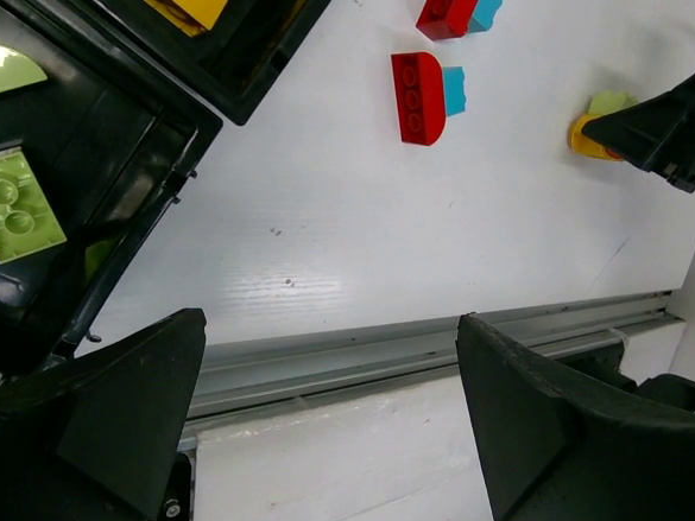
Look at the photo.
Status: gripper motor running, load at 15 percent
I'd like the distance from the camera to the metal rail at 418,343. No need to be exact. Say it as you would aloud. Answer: forty-five centimetres
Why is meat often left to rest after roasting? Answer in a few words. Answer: To keep it juicy
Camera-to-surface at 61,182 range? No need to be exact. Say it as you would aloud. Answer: twenty-five centimetres
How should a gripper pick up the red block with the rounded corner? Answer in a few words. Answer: Grip its flat sides gently
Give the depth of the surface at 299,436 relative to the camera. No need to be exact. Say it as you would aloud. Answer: thirty-nine centimetres
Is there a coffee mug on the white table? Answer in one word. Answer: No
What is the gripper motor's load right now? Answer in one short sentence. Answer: The gripper motor load is 15 percent.
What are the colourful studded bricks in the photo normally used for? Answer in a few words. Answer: Building toy models
